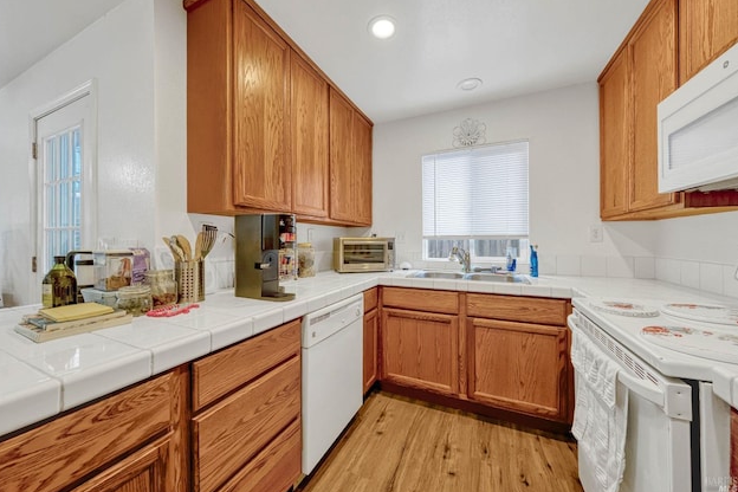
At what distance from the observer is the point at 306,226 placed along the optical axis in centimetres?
235

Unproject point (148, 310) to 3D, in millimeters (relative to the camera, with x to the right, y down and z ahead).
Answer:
(-827, 242, 1064)

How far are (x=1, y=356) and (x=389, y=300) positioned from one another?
1.73 meters

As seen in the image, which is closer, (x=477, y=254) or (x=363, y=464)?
(x=363, y=464)

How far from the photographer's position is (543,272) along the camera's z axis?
87.5 inches

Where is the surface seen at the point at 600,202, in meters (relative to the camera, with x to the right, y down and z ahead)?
(1.68, -0.31, 2.08)

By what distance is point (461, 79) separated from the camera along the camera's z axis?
6.71 feet

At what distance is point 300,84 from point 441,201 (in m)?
1.48

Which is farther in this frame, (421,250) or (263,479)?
(421,250)

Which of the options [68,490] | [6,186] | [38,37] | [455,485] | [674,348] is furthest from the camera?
[6,186]

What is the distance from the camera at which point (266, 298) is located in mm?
1292

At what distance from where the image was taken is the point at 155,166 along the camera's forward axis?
4.22 feet

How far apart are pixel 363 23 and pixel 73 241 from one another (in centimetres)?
212

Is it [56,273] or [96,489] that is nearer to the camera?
[96,489]

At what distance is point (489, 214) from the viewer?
7.95 ft

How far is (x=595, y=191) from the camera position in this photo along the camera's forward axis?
2.10 metres

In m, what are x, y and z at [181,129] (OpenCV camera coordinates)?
(-0.92, -0.57, 1.40)

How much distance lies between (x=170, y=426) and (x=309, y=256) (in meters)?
1.45

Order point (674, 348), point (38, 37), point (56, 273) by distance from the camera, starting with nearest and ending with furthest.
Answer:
point (674, 348) < point (56, 273) < point (38, 37)

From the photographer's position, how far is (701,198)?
113cm

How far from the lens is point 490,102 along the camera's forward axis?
93.6 inches

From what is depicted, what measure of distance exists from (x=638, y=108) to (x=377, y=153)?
1872 mm

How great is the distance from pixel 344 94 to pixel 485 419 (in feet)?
8.36
